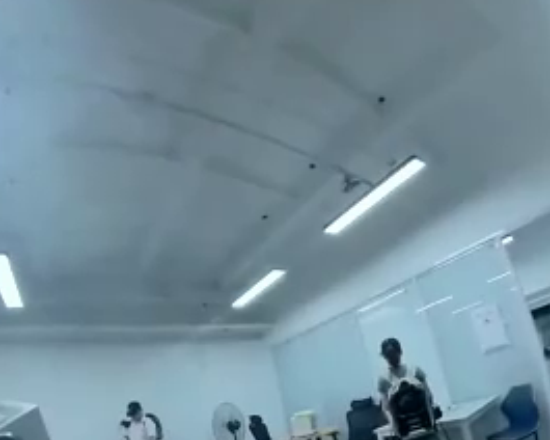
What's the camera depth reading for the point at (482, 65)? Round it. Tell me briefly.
Somewhere near 3.0m.
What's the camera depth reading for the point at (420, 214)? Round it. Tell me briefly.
Somewhere near 4.1m.
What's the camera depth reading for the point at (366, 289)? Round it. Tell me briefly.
Somewhere near 4.5m.
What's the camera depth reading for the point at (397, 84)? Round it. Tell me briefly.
Somewhere near 3.2m.
